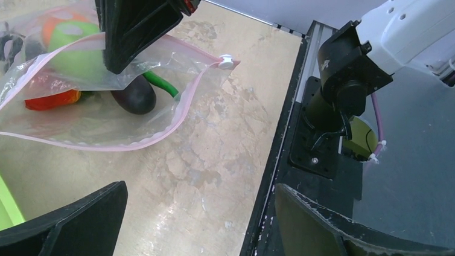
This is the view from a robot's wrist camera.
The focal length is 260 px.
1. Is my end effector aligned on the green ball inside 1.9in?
no
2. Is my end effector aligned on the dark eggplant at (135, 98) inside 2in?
no
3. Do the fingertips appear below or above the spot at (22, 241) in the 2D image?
above
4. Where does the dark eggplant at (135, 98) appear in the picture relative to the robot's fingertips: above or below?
above
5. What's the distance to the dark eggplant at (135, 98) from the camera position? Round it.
13in
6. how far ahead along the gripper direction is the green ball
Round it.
4in
